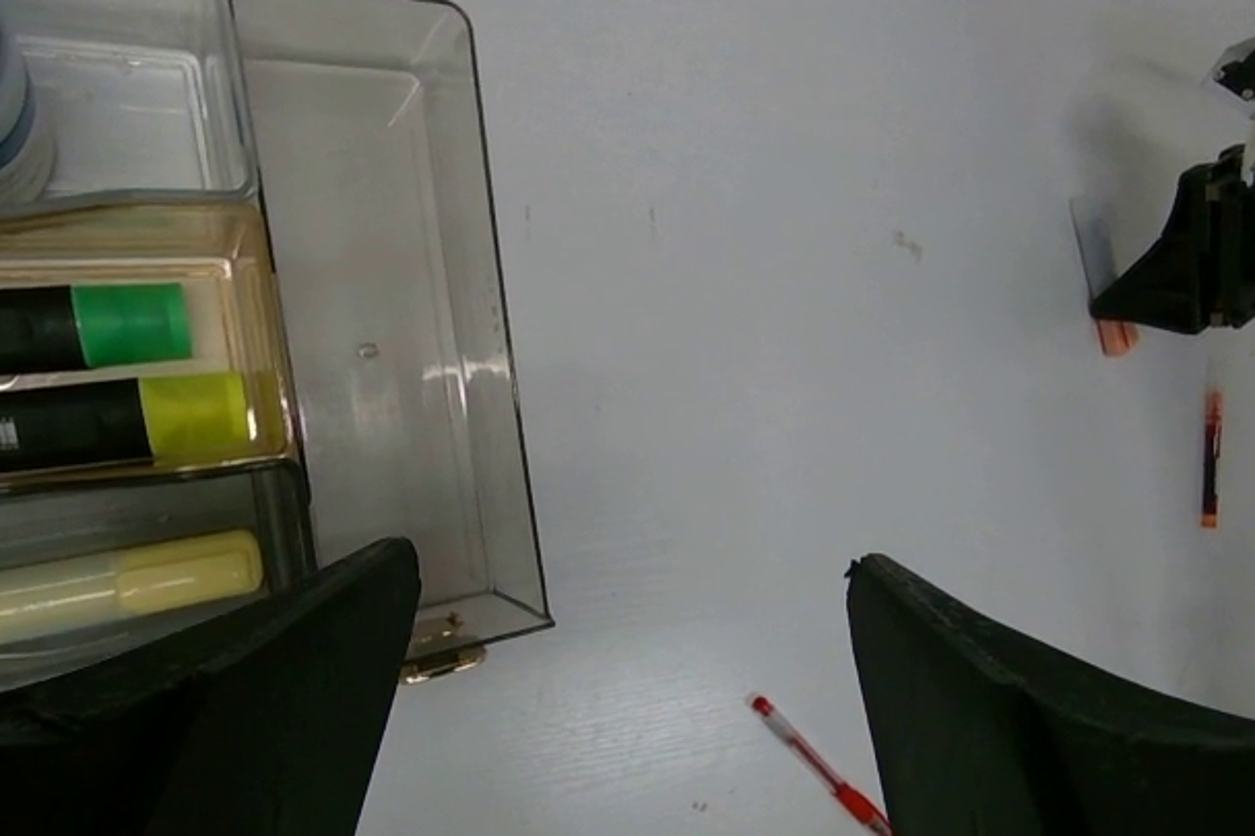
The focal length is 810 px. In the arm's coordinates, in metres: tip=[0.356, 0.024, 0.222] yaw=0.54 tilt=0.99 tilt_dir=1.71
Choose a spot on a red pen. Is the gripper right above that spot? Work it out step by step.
Red pen: pixel (863, 812)
Where the gripper would land: (385, 510)
Offset right in the image ≈ 0.272 m
Offset up in the image ≈ -0.184 m
Image right, in the arm's axes = (cos(yaw), sin(yaw)) = (cos(0.54), sin(0.54)) = (0.858, 0.514)
Image up, in the arm's axes = (-sin(yaw), cos(yaw)) = (-0.514, 0.858)
Move = offset right × image right + offset up × image up = 0.272 × (0.858, 0.514) + (-0.184) × (-0.514, 0.858) = (0.328, -0.018) m
New position = tip + move = (0.356, 0.024) + (0.328, -0.018) = (0.684, 0.006) m
Length of the move = √(0.328² + (-0.018)²) = 0.328 m
Lined up (within 0.02 m)? 0.328 ≥ 0.02, so no
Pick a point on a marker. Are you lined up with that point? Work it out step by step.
Marker: pixel (85, 327)
Where the gripper would land: (385, 510)
Offset right in the image ≈ -0.101 m
Offset up in the image ≈ 0.064 m
Image right, in the arm's axes = (cos(yaw), sin(yaw)) = (cos(0.54), sin(0.54)) = (0.858, 0.514)
Image up, in the arm's axes = (-sin(yaw), cos(yaw)) = (-0.514, 0.858)
Move = offset right × image right + offset up × image up = -0.101 × (0.858, 0.514) + 0.064 × (-0.514, 0.858) = (-0.120, 0.003) m
New position = tip + move = (0.356, 0.024) + (-0.120, 0.003) = (0.236, 0.027) m
Length of the move = √((-0.120)² + 0.003²) = 0.120 m
Lined up (within 0.02 m)? 0.120 ≥ 0.02, so no
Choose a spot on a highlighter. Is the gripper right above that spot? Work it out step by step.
Highlighter: pixel (48, 599)
Where the gripper would land: (385, 510)
Offset right in the image ≈ -0.110 m
Offset up in the image ≈ -0.025 m
Image right, in the arm's axes = (cos(yaw), sin(yaw)) = (cos(0.54), sin(0.54)) = (0.858, 0.514)
Image up, in the arm's axes = (-sin(yaw), cos(yaw)) = (-0.514, 0.858)
Move = offset right × image right + offset up × image up = -0.110 × (0.858, 0.514) + (-0.025) × (-0.514, 0.858) = (-0.082, -0.078) m
New position = tip + move = (0.356, 0.024) + (-0.082, -0.078) = (0.274, -0.054) m
Length of the move = √((-0.082)² + (-0.078)²) = 0.113 m
Lined up (within 0.02 m)? 0.113 ≥ 0.02, so no
